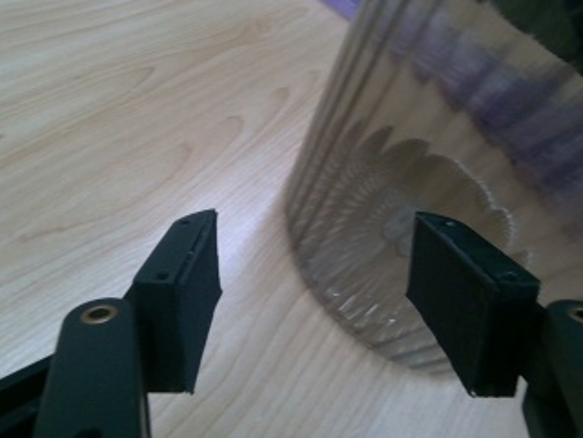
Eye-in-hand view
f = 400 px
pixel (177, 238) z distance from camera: 8.8 cm
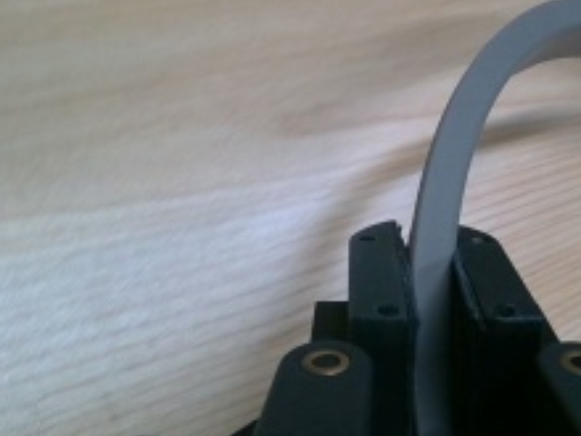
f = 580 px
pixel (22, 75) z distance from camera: 12.9 cm
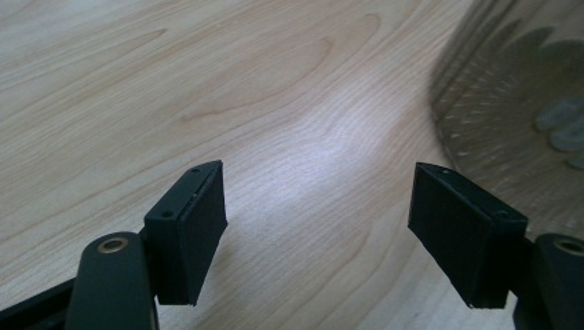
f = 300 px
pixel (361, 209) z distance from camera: 13.4 cm
